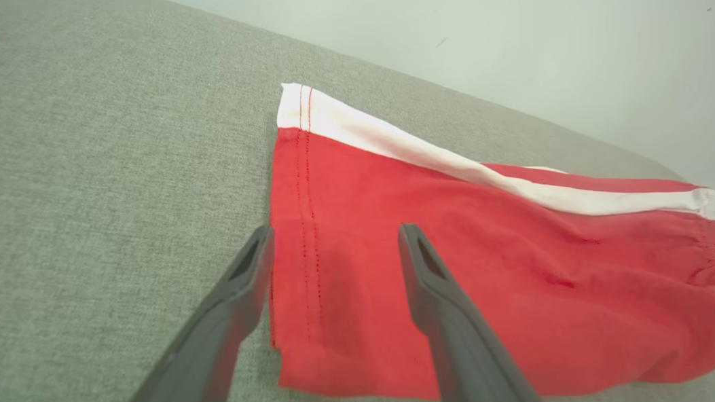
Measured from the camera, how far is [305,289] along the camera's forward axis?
13.8 cm

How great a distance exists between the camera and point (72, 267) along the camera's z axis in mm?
115

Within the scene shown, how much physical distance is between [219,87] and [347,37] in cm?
33.6

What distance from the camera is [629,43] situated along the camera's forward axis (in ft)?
1.867

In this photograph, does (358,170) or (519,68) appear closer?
(358,170)

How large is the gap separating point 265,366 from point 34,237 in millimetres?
104

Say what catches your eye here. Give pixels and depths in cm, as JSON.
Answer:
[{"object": "garment", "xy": [474, 272], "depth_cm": 18.1}]

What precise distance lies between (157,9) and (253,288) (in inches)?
11.45

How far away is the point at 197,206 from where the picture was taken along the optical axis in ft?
0.496

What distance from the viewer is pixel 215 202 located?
15.6cm

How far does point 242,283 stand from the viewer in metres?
0.080

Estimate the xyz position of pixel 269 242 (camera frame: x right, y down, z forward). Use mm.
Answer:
(-27, 13, 100)

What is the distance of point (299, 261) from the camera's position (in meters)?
0.145

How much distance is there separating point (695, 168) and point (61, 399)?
116.5 cm

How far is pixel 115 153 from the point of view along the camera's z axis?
6.00 inches

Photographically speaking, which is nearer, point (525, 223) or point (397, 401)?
point (397, 401)

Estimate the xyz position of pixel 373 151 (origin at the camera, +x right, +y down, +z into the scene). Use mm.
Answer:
(10, -29, 204)

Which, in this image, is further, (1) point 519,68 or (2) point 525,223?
(1) point 519,68
